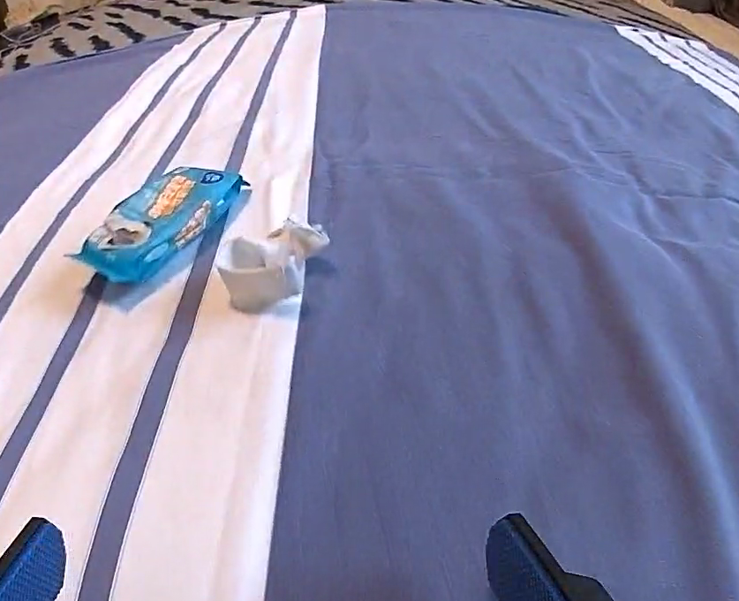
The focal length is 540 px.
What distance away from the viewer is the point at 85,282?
0.768ft

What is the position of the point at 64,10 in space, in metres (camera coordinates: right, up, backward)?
(-1.037, 1.118, -1.563)

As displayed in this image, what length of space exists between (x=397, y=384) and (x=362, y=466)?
32 mm

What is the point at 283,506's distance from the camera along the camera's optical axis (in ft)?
0.456

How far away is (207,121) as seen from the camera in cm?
38.5

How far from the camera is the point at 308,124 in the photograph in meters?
0.355

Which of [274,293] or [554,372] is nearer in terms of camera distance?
[554,372]

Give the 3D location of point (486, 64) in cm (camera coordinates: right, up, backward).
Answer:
(11.7, 22.3, -47.4)

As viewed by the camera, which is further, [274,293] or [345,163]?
[345,163]

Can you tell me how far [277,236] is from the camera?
8.71 inches

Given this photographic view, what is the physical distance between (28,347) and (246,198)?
0.134 metres

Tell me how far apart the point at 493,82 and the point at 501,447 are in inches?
14.42

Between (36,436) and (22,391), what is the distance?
0.097 feet

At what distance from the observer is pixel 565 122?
36.6cm

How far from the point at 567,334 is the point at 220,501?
129mm

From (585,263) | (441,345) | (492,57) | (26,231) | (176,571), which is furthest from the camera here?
(492,57)

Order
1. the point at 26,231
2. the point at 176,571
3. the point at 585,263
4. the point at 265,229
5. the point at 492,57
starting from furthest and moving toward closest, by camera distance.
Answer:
1. the point at 492,57
2. the point at 26,231
3. the point at 265,229
4. the point at 585,263
5. the point at 176,571

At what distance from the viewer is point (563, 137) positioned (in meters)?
0.342

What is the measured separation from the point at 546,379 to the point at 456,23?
59.5cm

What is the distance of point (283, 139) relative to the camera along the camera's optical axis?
1.105 ft

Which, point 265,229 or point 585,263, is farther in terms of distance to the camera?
point 265,229

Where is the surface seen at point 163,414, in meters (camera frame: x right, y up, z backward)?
(-0.067, -0.037, -0.167)

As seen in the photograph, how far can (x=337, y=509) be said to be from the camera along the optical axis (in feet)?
0.453
